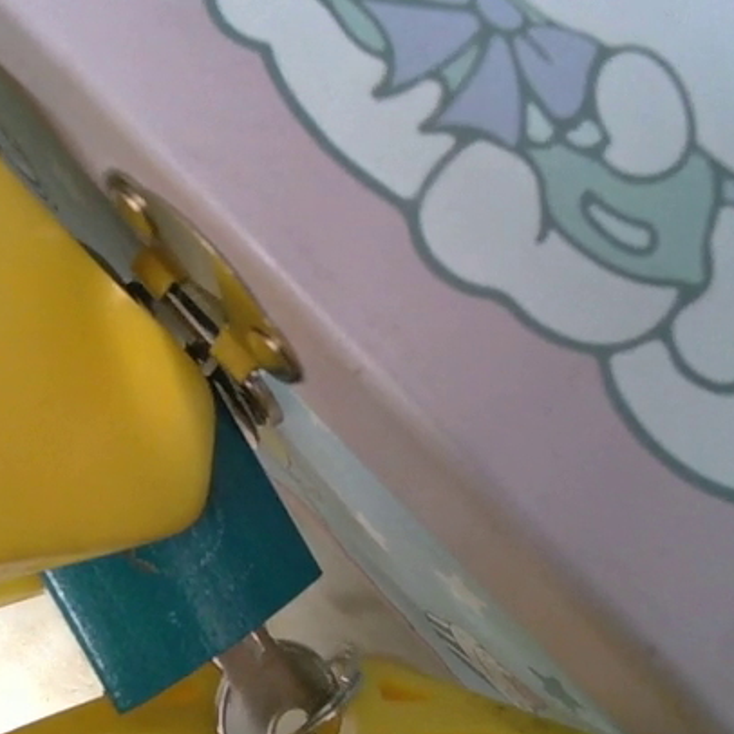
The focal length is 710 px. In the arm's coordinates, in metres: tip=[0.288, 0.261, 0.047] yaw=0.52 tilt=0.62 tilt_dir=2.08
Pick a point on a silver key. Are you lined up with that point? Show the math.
Silver key: at (279, 713)
Spot straight below the gripper: (292, 690)
Error right in the image: about -0.002 m
Error up in the image: about 0.002 m
Image right, in the arm's axes = (cos(yaw), sin(yaw)) = (cos(0.52), sin(0.52)) = (0.868, 0.497)
Image up, in the arm's axes = (-sin(yaw), cos(yaw)) = (-0.497, 0.868)
Move = error right * image right + error up * image up = -0.002 * (0.868, 0.497) + 0.002 * (-0.497, 0.868) = (-0.003, 0.001) m
Goal = tip + move = (0.288, 0.261) + (-0.003, 0.001) = (0.285, 0.262) m
Distance to move = sqrt((-0.003)^2 + 0.001^2) = 0.003 m
Lined up (within 0.02 m)? 0.003 < 0.02, so yes
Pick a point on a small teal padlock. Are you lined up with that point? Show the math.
Small teal padlock: at (188, 586)
Spot straight below the gripper: (292, 690)
Error right in the image: about -0.010 m
Error up in the image: about 0.015 m
Image right, in the arm's axes = (cos(yaw), sin(yaw)) = (cos(0.52), sin(0.52)) = (0.868, 0.497)
Image up, in the arm's axes = (-sin(yaw), cos(yaw)) = (-0.497, 0.868)
Move = error right * image right + error up * image up = -0.010 * (0.868, 0.497) + 0.015 * (-0.497, 0.868) = (-0.016, 0.008) m
Goal = tip + move = (0.288, 0.261) + (-0.016, 0.008) = (0.272, 0.269) m
Distance to move = sqrt((-0.016)^2 + 0.008^2) = 0.018 m
Lined up (within 0.02 m)? 0.018 < 0.02, so yes
